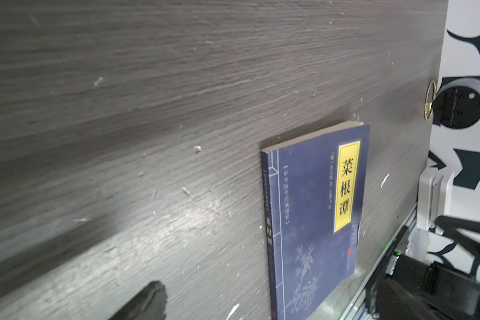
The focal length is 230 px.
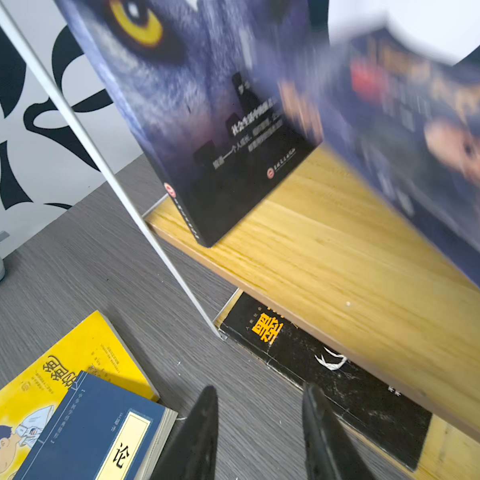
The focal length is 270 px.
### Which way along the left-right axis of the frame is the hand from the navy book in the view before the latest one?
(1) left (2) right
1

